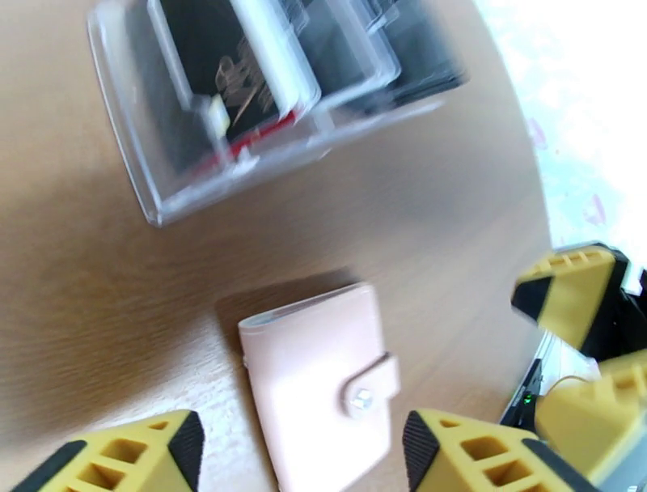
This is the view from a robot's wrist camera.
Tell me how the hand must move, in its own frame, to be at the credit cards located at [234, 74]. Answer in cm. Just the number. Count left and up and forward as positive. [2.4, 9.1, 4.5]
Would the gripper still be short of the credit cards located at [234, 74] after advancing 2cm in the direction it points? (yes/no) Yes
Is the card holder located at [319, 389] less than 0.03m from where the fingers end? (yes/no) No
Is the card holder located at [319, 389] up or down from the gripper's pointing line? down
